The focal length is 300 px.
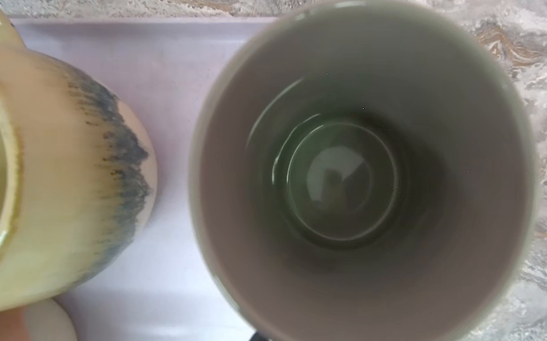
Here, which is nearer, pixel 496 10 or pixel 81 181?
pixel 81 181

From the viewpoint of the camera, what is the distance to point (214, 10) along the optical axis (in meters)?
0.198

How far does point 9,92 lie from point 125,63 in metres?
0.098

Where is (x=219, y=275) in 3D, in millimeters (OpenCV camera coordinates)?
(-11, 21, 69)

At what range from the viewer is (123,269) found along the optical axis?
200mm

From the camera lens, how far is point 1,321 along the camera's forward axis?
6.60 inches

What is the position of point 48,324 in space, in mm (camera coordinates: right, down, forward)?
(-114, 76, 183)

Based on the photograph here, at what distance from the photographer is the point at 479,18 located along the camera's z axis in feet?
0.553

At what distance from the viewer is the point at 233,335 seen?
7.34 inches

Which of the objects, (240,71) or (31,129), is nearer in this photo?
(240,71)

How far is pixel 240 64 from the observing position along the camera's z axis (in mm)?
71

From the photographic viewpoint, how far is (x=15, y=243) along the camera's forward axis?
0.365 feet

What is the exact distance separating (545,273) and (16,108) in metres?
0.260

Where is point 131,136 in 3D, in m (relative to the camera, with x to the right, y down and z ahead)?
(-0.061, -0.014, 0.150)

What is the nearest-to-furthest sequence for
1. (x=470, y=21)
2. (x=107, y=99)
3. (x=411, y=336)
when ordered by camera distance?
(x=411, y=336) → (x=107, y=99) → (x=470, y=21)

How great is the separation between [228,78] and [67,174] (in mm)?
78

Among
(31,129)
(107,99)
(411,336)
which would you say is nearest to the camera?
(411,336)

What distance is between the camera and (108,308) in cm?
20.0

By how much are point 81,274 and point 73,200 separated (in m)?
0.039

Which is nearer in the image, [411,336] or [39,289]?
[411,336]

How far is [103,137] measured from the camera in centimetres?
13.5

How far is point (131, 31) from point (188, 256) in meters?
0.130

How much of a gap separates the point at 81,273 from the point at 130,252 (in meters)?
0.057
